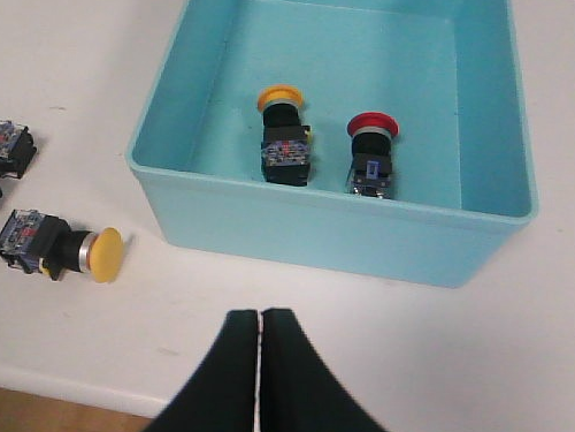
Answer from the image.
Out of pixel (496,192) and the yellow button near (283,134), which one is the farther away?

The yellow button near (283,134)

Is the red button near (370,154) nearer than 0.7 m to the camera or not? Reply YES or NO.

YES

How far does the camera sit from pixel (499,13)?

Around 0.434 m

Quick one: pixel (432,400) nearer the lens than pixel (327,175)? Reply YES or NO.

YES

